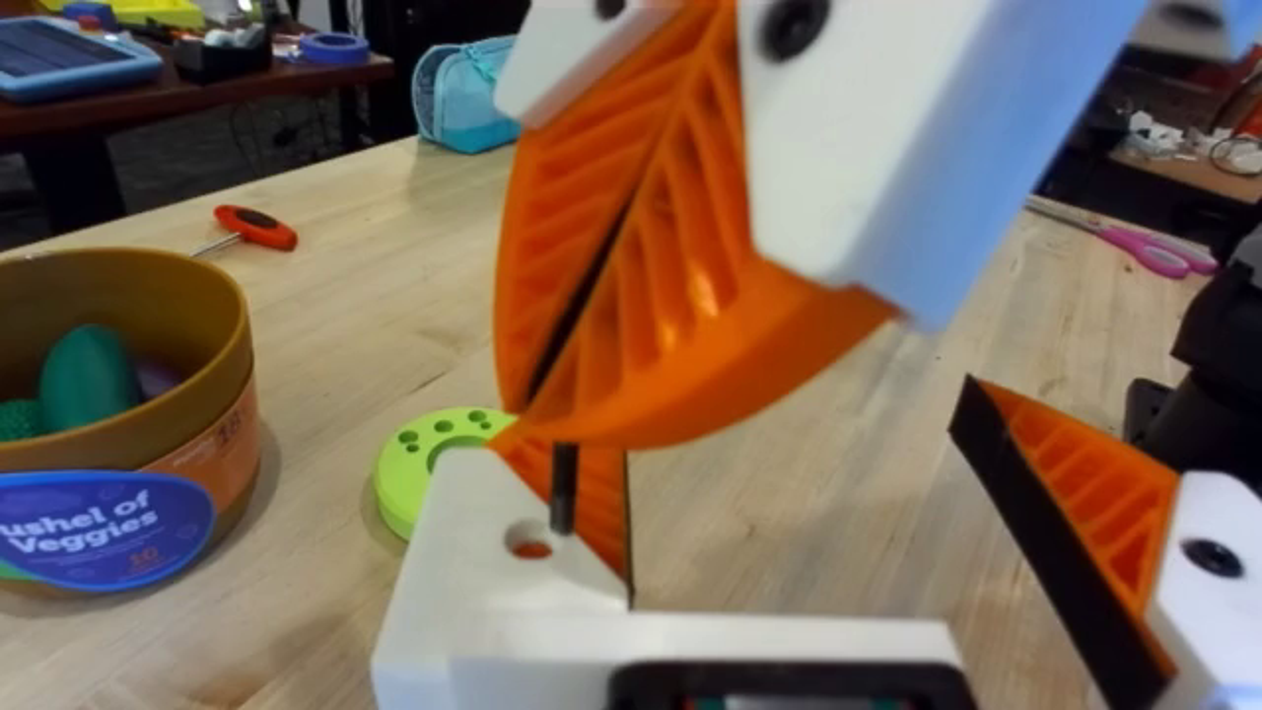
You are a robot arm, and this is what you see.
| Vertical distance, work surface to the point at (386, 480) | 0.8 in |
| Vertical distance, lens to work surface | 11.0 in |
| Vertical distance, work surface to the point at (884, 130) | 10.2 in |
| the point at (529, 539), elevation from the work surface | 6.9 in |
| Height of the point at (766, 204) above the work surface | 9.8 in |
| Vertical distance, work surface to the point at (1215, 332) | 4.8 in |
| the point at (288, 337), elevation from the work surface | 0.0 in |
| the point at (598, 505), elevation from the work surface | 7.2 in |
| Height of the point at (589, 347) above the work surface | 8.6 in |
